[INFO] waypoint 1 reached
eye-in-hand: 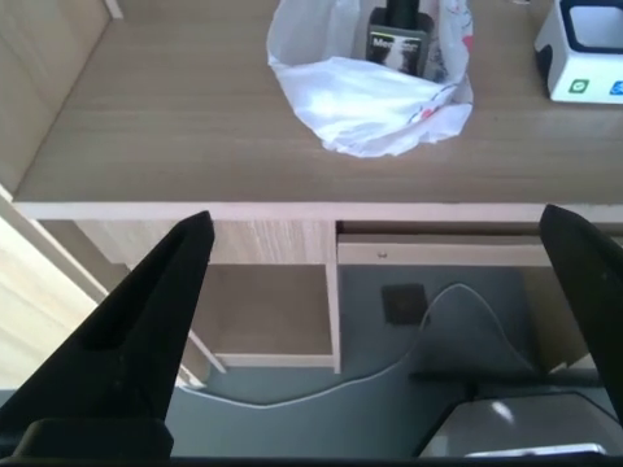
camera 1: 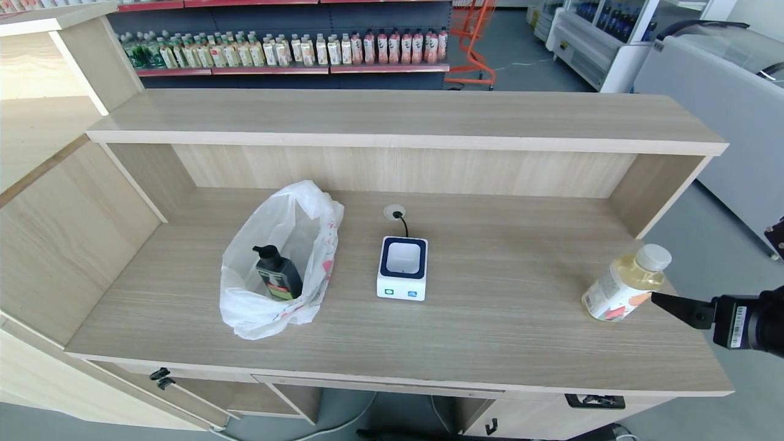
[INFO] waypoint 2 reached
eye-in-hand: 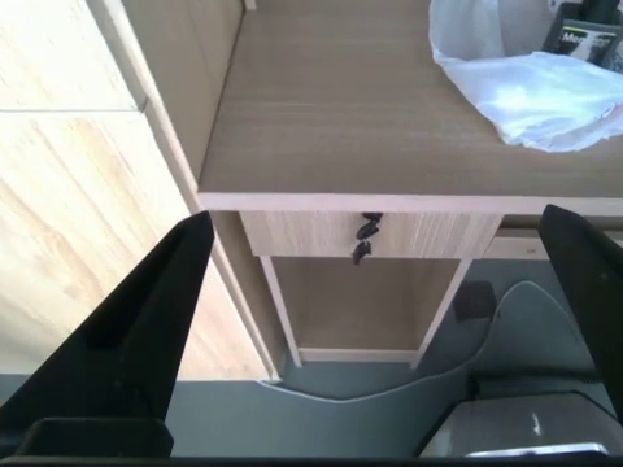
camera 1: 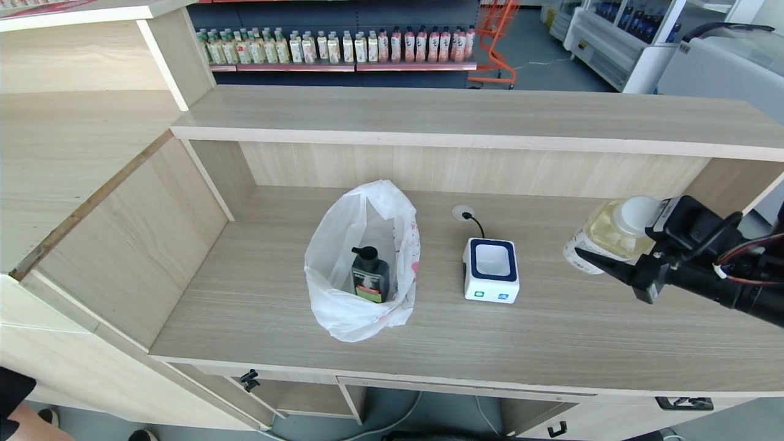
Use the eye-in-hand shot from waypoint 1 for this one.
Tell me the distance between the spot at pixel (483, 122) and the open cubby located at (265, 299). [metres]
around 0.655 metres
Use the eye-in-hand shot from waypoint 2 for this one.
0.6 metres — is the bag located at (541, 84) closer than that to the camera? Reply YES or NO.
YES
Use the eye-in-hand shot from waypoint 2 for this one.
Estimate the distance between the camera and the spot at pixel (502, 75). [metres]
around 0.404 metres
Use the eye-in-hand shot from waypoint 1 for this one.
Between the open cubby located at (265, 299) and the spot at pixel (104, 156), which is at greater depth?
the open cubby located at (265, 299)
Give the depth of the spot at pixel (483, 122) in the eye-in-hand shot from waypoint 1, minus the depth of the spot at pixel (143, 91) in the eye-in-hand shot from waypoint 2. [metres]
0.139 metres
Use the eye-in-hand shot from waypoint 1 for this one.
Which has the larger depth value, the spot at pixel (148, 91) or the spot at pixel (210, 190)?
the spot at pixel (148, 91)
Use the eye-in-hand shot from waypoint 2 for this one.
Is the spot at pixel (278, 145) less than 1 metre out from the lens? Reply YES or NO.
YES
